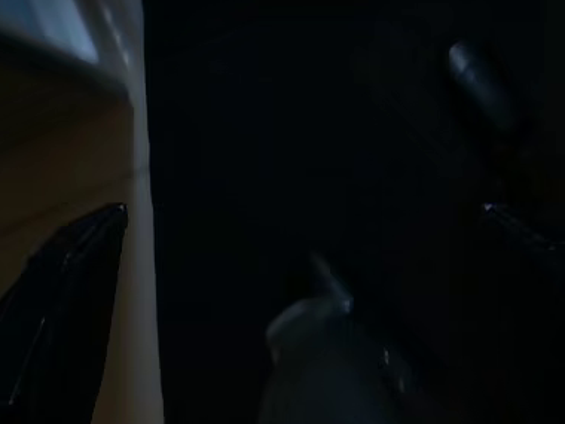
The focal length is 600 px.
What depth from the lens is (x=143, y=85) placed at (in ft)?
2.139

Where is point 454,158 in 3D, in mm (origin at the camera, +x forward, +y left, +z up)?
(655, -187, 59)

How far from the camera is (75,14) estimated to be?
1.928 feet

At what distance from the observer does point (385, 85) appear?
2.126ft

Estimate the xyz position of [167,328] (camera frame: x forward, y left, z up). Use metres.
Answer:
(0.691, 0.132, -0.132)

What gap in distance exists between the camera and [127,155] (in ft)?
2.180

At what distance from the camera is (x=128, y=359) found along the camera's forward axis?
696 millimetres

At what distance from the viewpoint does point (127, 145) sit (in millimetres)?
662

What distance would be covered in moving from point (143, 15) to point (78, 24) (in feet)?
0.261

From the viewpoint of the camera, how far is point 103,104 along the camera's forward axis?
2.121 ft

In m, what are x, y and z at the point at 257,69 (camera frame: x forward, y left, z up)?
(0.653, 0.027, 0.159)

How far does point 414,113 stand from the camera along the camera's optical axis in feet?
2.131

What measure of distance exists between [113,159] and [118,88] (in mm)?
81

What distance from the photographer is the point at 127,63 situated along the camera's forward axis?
64.8cm

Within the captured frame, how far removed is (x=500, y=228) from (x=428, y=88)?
1.902 feet
